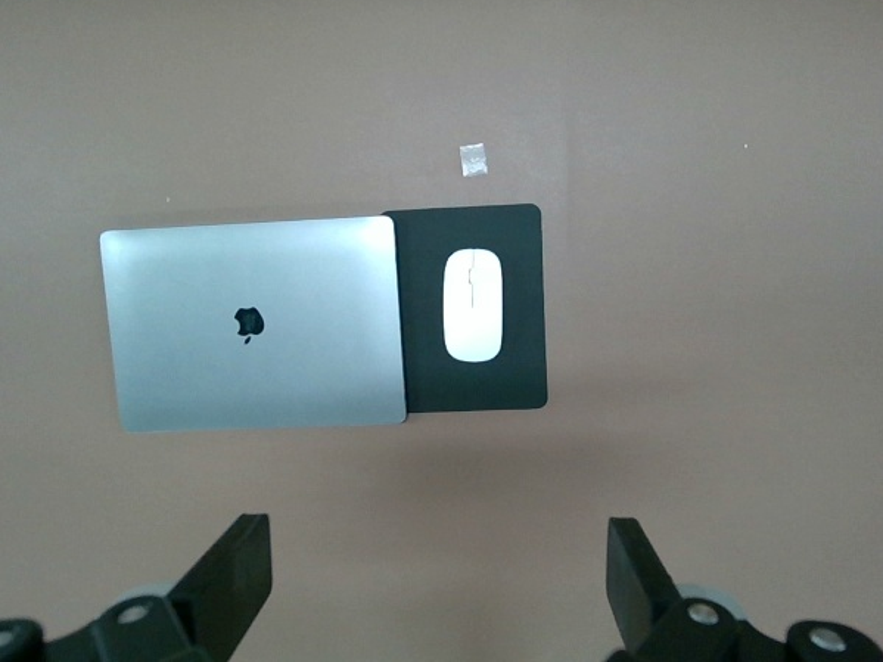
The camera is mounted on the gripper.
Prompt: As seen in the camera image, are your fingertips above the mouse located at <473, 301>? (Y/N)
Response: N

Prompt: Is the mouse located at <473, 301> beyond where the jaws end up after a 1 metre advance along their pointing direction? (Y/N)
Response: N

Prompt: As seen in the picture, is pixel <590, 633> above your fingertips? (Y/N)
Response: N

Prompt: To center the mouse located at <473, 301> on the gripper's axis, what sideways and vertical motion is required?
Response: right 0.7 centimetres, up 3.9 centimetres

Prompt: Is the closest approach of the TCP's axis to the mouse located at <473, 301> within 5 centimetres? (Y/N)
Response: Y

